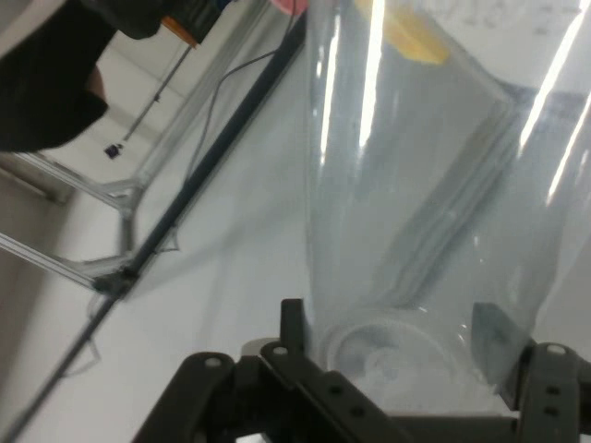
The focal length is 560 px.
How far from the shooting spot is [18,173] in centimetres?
558.2

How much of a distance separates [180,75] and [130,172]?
1153mm

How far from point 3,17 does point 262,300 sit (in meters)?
0.876

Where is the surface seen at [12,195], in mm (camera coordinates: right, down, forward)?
(-2752, -251, 5477)

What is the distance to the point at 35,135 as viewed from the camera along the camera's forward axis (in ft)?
5.013

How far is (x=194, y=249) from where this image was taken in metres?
2.265

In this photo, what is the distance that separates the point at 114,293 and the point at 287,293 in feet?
1.981

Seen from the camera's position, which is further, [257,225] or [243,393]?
[257,225]

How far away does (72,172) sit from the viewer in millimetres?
5177

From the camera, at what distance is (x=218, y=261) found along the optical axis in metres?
1.953

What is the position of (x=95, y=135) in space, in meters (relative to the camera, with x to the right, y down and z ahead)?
(-1.855, -0.797, 5.210)

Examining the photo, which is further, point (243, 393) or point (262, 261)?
point (262, 261)

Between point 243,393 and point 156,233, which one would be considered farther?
point 156,233

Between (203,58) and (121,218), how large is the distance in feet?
4.928

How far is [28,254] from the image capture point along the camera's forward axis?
6.775 ft

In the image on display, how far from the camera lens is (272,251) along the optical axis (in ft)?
5.256

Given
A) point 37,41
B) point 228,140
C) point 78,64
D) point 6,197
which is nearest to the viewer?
point 228,140

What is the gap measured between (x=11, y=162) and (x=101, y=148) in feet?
3.228

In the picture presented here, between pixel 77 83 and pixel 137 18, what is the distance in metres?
0.287

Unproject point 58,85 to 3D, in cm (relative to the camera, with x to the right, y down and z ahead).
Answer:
(-61.3, -35.1, 145.7)

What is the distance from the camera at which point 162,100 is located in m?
5.025

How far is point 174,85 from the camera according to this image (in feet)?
15.890

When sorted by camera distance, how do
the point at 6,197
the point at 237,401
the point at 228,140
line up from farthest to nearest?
the point at 6,197 → the point at 228,140 → the point at 237,401
